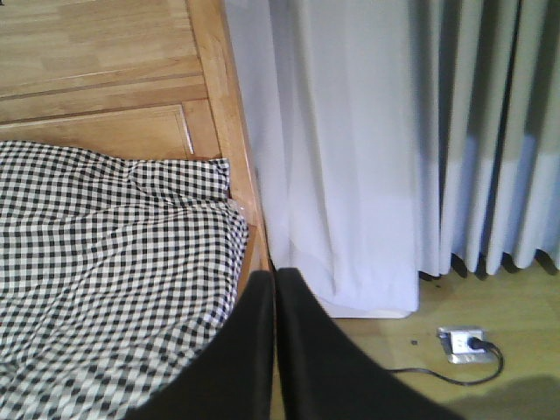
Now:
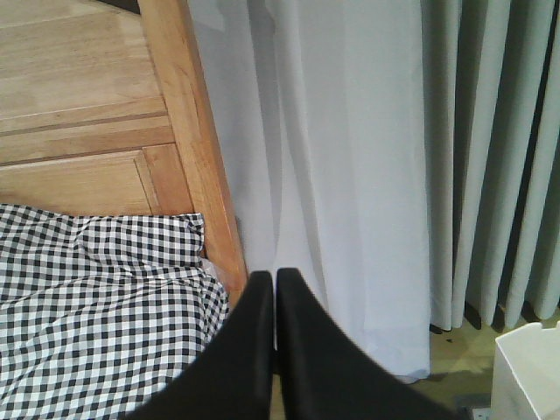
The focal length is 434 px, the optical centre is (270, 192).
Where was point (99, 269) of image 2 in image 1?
[147, 198]
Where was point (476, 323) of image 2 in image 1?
[462, 272]
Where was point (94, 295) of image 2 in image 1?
[146, 214]
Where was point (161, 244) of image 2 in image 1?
[195, 182]
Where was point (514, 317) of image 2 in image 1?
[494, 265]
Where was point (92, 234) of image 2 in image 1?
[140, 172]
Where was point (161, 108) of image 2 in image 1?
[198, 68]
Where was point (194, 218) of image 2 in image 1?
[221, 162]
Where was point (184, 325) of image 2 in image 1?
[215, 234]
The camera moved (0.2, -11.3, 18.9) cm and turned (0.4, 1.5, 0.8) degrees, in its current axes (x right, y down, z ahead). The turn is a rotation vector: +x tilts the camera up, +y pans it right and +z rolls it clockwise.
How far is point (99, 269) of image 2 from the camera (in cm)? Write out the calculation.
In image 1: (147, 198)
Lens distortion: small
Corrected for the turn = (147, 198) rotated by (-0.4, -1.5, -0.8) degrees = (135, 203)
Shift in y = 203 − 269 = -66 px
Pixels from centre = 203 − 192 = 11 px
Depth = (focal length × move down − pixels from centre × move ahead) ÷ shift = (434 × (-11.3) − 11 × 18.9) ÷ (-66) = (-4904.2 − 207.9) ÷ (-66) = -5112.1 ÷ (-66) = 77.5 cm
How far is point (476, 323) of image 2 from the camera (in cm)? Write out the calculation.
In image 1: (462, 272)
Lens distortion: small
Corrected for the turn = (462, 272) rotated by (-0.4, -1.5, -0.8) degrees = (450, 272)
Shift in y = 272 − 323 = -51 px
Pixels from centre = 272 − 192 = 80 px
Depth = (focal length × move down − pixels from centre × move ahead) ÷ shift = (434 × (-11.3) − 80 × 18.9) ÷ (-51) = (-4904.2 − 1512) ÷ (-51) = -6416.2 ÷ (-51) = 125.8 cm
